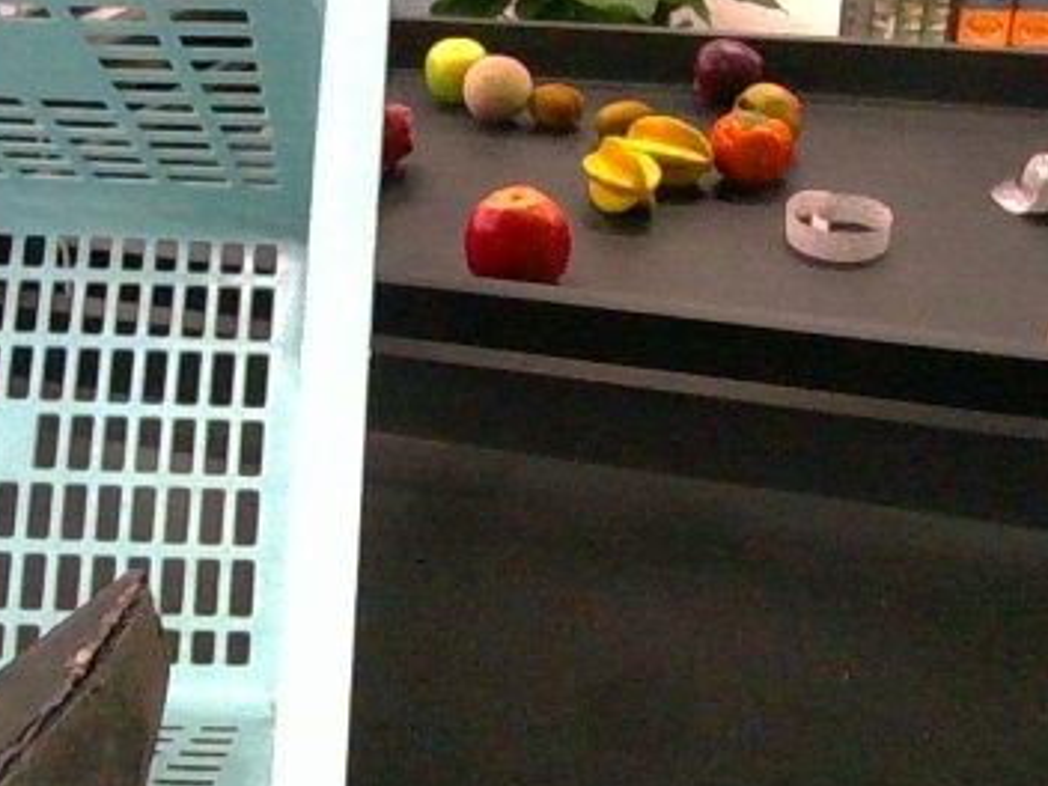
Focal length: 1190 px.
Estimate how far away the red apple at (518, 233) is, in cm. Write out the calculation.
True size ≈ 9.2 cm
Edge pixels: (465, 233), (570, 233)
Size in pixels = 570 - 465 = 105 px
Distance from the camera = focal length × true size / size in pixels = 1190 × 9.2 / 105 = 104.3 cm
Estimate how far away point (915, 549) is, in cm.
72.5
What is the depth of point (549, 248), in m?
1.040
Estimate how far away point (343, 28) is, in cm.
28.4
